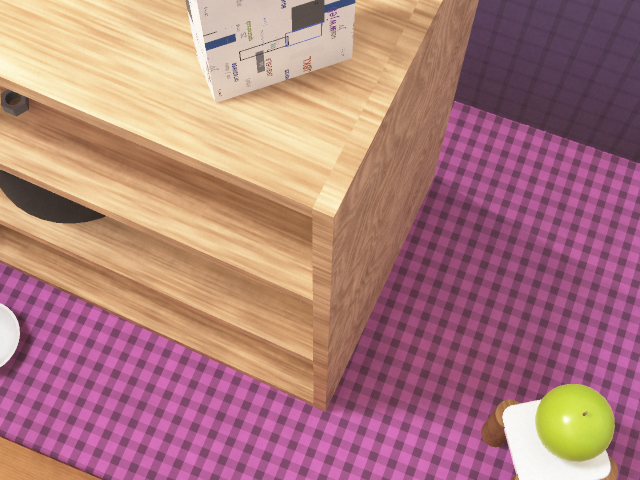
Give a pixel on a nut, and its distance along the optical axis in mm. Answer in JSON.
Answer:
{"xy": [14, 108], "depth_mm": 755}

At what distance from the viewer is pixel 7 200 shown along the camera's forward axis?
91.3cm

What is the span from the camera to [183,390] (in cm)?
101.9

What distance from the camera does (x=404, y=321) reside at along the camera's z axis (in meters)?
1.050

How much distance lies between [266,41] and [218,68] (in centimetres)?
3.2

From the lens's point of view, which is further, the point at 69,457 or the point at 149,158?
the point at 69,457

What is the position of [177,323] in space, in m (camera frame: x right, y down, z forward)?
(-0.154, 0.090, 1.034)

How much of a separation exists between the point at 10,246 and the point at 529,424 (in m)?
0.592

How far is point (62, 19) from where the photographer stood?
0.607 m

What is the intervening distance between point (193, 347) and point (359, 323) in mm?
185

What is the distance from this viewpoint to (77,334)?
104.3cm

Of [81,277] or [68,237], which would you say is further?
[81,277]

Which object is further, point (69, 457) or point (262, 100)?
point (69, 457)

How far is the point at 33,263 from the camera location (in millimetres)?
1060

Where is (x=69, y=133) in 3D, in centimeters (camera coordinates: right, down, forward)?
(-19.8, -8.4, 75.8)

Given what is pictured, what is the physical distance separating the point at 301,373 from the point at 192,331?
12.6 centimetres

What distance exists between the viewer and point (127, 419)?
3.303 ft

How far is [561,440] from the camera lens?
0.856 m
